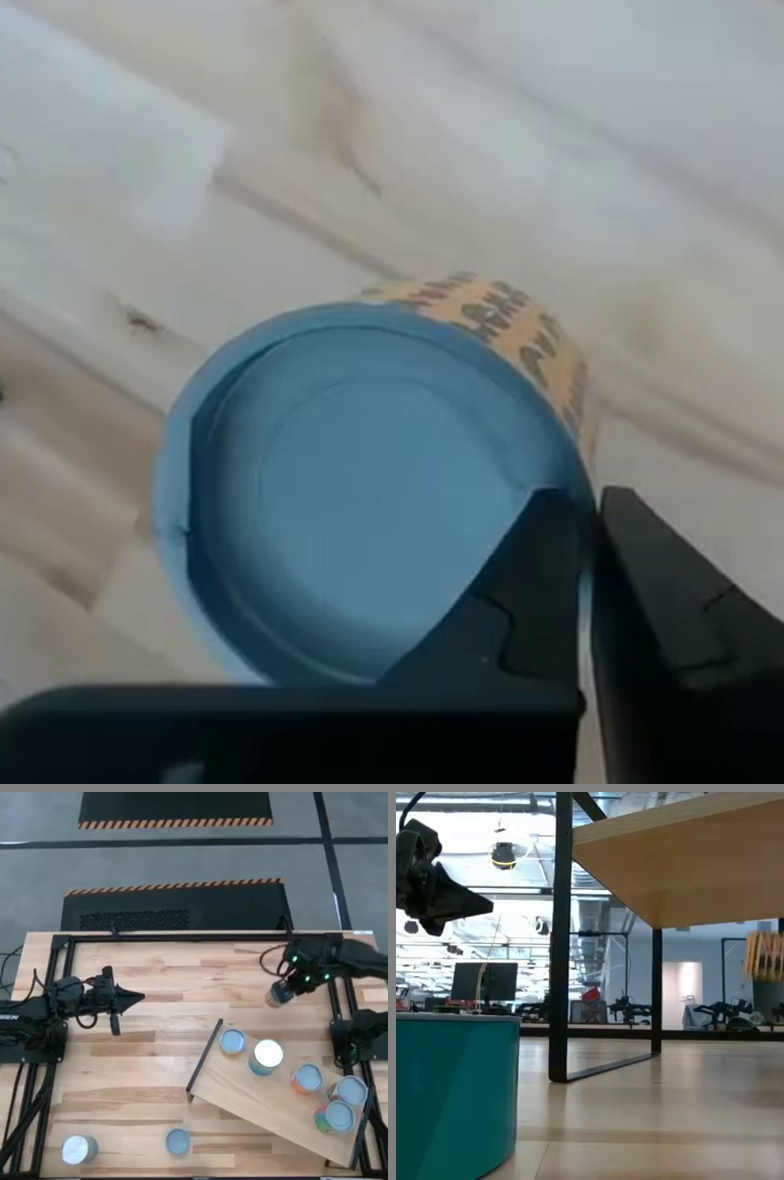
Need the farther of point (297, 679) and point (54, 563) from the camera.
point (54, 563)

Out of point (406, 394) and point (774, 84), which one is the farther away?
point (774, 84)

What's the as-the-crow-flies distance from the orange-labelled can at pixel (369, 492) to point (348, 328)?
approximately 25 mm

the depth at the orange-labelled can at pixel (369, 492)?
approximately 122 mm

